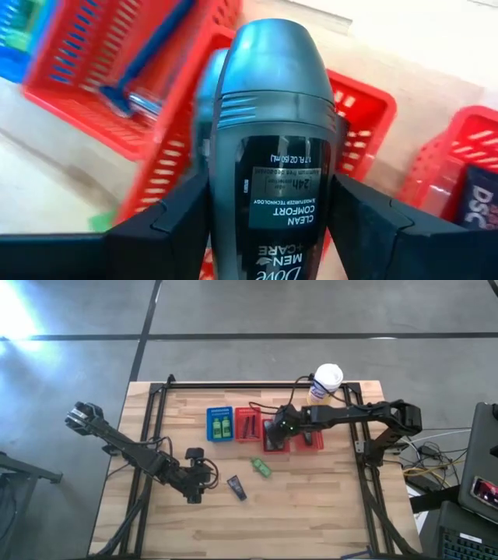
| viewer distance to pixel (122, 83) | 8 inches. |
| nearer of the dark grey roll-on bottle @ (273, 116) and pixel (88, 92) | The dark grey roll-on bottle @ (273, 116). |
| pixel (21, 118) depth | 10 inches. |
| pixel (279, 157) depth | 3 inches. |
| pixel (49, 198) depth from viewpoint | 9 inches. |
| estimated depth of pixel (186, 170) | 7 inches. |
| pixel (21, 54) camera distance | 9 inches. |
